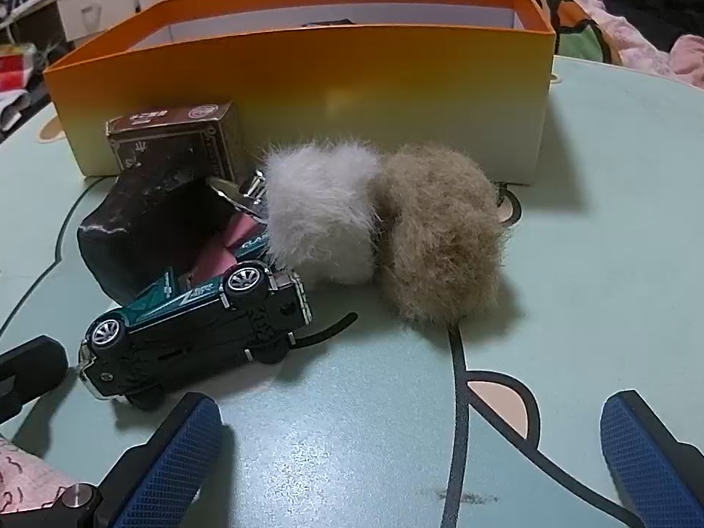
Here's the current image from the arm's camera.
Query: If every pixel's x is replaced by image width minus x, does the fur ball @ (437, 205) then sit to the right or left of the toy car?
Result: left
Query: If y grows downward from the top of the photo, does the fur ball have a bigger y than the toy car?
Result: no
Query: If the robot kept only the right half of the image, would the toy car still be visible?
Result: no
